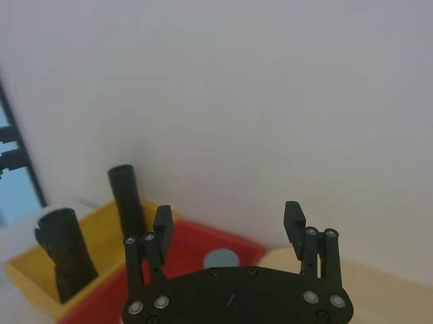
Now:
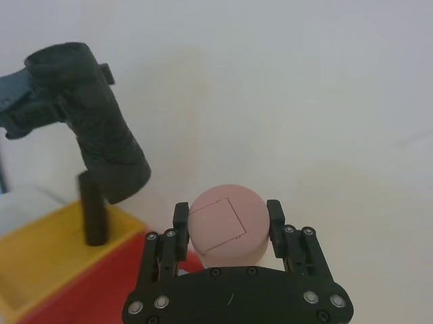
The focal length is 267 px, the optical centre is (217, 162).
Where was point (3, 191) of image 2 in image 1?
[43, 205]
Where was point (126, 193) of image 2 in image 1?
moved
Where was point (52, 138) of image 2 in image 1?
[80, 142]
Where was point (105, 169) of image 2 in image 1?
moved
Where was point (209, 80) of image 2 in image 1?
[226, 36]
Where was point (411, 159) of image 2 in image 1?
out of view
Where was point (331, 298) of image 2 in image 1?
on the gripper
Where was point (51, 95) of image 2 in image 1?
moved
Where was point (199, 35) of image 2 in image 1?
out of view
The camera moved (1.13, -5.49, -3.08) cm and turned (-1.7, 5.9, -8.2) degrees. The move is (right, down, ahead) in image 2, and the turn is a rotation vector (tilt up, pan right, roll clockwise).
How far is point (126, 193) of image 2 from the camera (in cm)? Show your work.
Match in image 1: it moved, so can't triangulate
Estimated depth ≈ 28.5 cm
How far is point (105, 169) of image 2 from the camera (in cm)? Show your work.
Match in image 1: it moved, so can't triangulate
Estimated depth ≈ 26.3 cm
